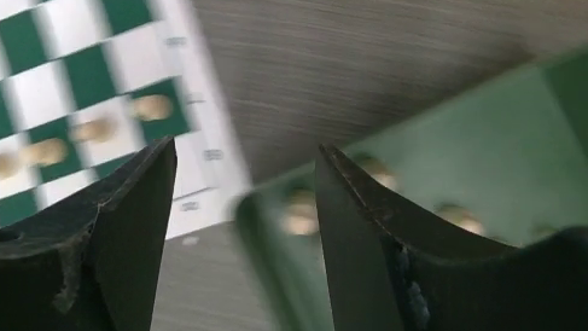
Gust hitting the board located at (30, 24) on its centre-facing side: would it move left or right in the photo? left
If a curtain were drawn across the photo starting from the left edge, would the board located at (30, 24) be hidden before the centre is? yes
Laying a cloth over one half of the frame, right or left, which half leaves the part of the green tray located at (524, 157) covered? right
